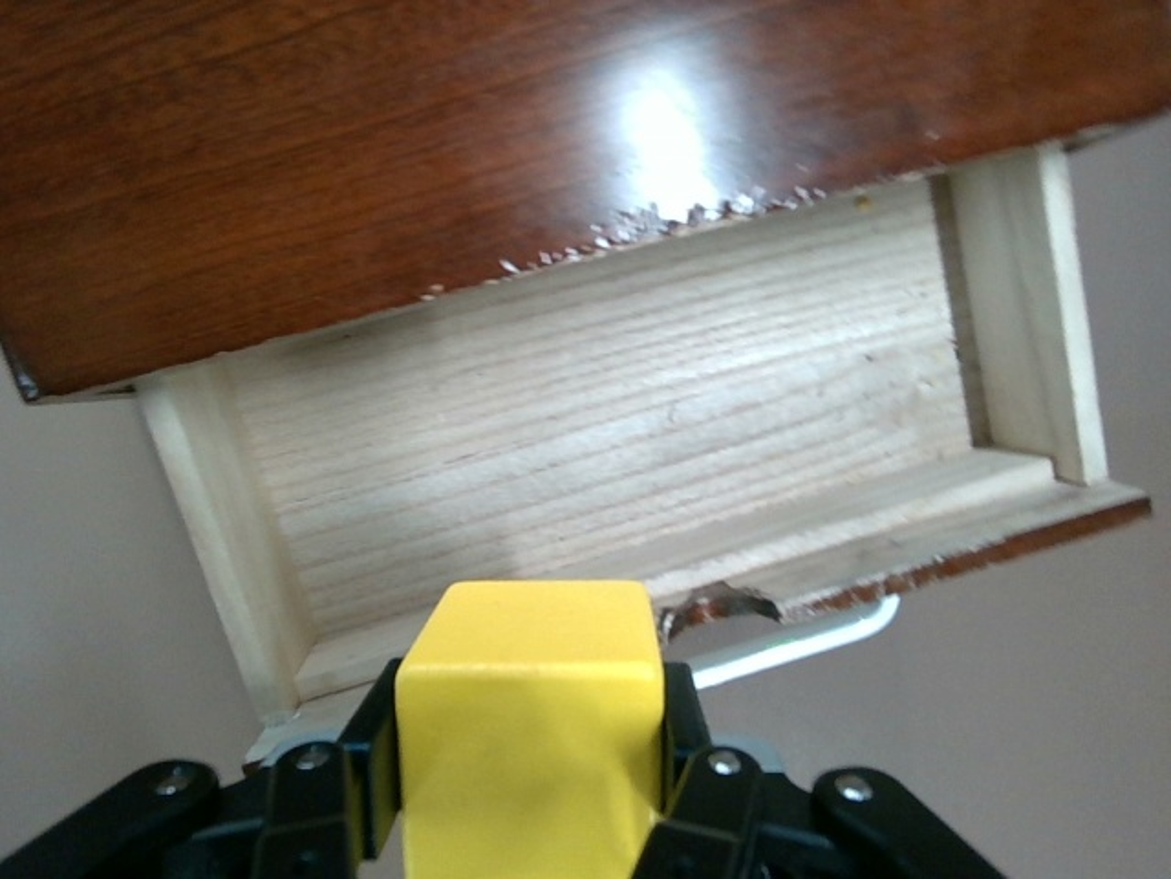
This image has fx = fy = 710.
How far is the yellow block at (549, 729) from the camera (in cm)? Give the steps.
Actual span ≈ 4.9 cm
Edge pixels: (399, 729), (659, 729)
Span in the image = 659 - 399 = 260 px
Distance = focal length · actual span / span in the image = 710 · 4.9 / 260 = 13.4 cm
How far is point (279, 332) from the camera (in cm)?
19.3
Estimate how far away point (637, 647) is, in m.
0.142
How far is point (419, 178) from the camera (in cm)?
19.2
